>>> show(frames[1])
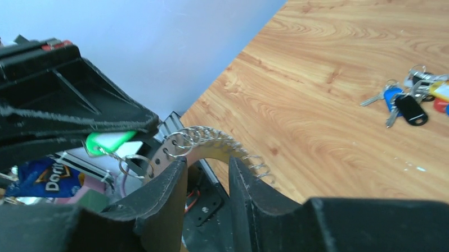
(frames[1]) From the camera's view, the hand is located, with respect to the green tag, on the right.
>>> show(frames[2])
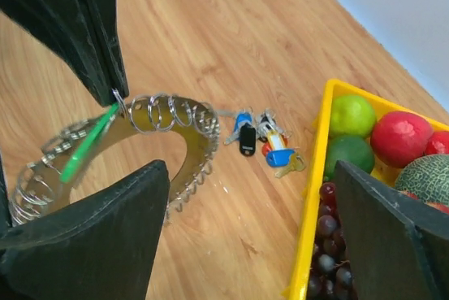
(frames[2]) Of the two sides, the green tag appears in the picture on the left.
